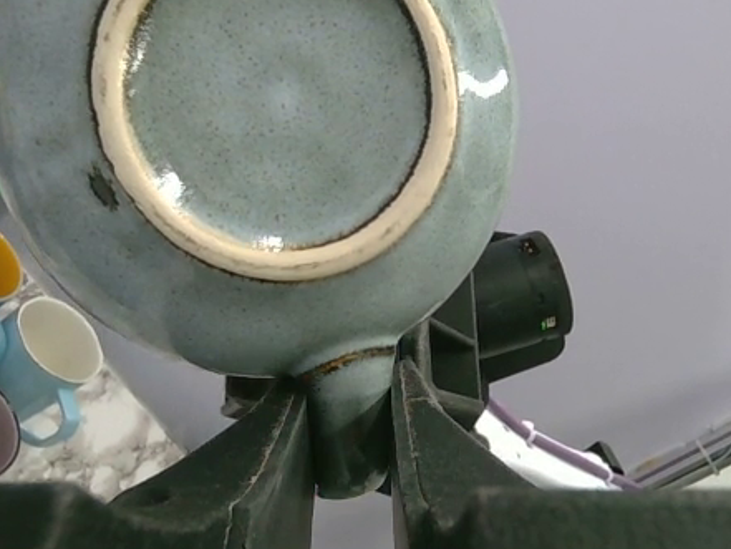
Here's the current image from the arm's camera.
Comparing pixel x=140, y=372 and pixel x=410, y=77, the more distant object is pixel x=140, y=372.
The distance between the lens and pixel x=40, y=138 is 9 centimeters.
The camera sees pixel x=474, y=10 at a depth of 10 centimeters.
